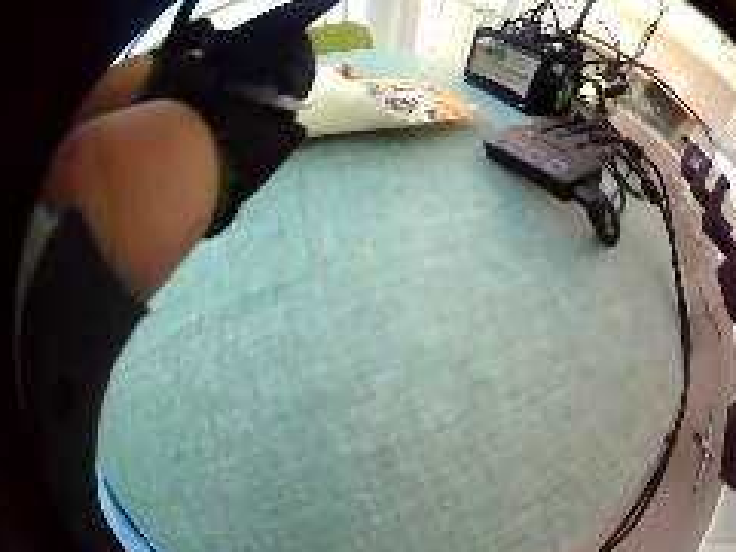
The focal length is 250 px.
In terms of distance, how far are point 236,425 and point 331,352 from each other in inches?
2.51

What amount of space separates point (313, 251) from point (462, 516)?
164 mm

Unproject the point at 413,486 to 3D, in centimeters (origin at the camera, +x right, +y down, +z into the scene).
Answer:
(1.7, 9.4, 8.3)

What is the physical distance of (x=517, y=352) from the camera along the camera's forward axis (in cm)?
10.6

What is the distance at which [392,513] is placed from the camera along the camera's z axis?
7.7 cm

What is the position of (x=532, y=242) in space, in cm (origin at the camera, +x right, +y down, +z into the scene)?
(10.3, -2.5, 13.6)

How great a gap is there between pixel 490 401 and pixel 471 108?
259mm

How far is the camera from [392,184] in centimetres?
16.7

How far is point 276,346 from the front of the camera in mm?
120

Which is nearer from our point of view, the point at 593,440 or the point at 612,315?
the point at 593,440

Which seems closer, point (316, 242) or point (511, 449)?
point (511, 449)

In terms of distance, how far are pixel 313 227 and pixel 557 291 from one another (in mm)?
155

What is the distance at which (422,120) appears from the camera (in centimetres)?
17.7

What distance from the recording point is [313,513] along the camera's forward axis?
0.078 m

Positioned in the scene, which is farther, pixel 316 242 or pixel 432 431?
pixel 316 242

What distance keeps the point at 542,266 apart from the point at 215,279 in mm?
204

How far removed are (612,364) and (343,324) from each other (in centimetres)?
16.1

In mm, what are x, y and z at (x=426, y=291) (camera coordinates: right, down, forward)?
(30, 8, 128)

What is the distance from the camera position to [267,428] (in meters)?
0.099

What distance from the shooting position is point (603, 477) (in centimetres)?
6.0

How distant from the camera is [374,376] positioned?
0.360ft
